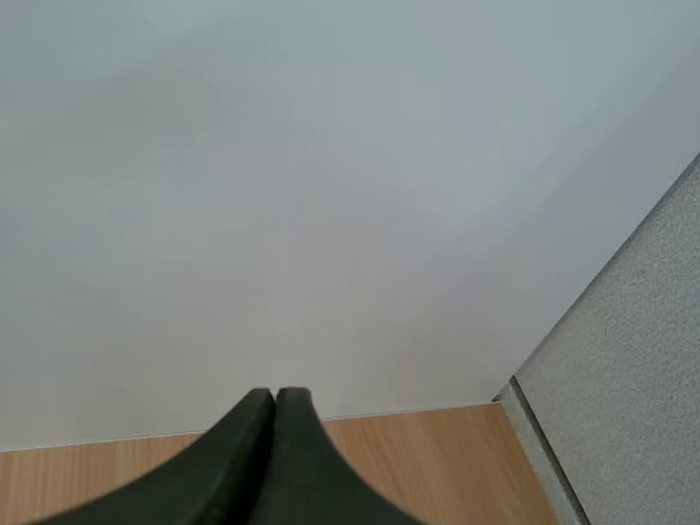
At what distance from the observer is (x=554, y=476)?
513 mm

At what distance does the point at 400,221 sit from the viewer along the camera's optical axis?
1.095 ft

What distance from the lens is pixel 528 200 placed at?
13.79 inches

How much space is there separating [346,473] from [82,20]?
0.210 metres

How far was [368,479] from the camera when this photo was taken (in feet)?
1.598

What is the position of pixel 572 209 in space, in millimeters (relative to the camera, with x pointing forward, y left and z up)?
(370, -161, 38)

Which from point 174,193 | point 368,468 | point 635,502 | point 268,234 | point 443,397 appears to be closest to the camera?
point 174,193

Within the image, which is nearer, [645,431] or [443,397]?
[645,431]

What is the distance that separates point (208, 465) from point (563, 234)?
0.371 m

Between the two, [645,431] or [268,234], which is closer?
[268,234]

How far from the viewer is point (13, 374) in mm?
356

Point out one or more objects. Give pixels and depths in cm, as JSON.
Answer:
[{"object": "wall", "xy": [243, 150], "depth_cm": 26.5}]

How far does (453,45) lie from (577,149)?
12.6 cm

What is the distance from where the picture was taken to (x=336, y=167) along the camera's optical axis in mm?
288

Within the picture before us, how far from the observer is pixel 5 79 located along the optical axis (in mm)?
210

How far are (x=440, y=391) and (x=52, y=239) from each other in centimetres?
40.0

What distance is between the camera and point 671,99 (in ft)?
1.034

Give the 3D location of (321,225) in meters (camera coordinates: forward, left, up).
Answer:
(0.319, 0.018, 0.023)
